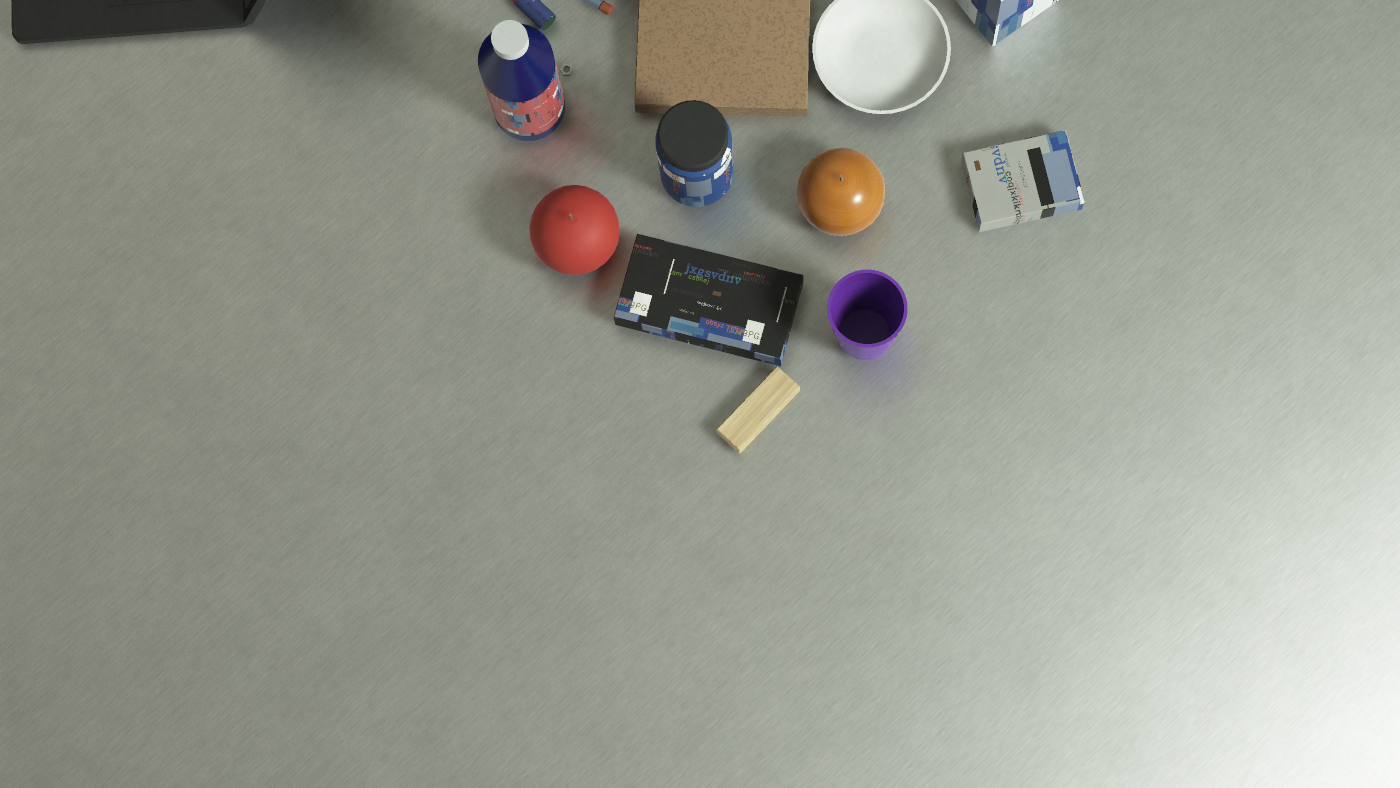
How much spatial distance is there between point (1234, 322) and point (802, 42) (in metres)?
0.45

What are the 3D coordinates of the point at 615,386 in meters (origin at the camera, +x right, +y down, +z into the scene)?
(-0.073, -0.006, 2.515)

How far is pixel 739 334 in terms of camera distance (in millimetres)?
2493

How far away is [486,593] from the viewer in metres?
2.48

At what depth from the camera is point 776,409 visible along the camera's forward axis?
97.94 inches

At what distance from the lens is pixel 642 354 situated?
99.23 inches

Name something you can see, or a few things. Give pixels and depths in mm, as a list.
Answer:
- box (1022,180): 2515 mm
- bowl (881,52): 2569 mm

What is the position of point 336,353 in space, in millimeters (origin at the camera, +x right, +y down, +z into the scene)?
(-315, -35, 2530)

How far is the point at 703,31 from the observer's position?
8.394ft

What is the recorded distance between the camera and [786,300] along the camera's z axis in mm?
2498

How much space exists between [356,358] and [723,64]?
1.343 feet

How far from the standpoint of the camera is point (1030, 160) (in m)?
2.52

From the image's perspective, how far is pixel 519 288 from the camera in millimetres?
2537

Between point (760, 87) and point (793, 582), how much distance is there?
43.4 cm

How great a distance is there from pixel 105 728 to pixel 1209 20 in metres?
1.13
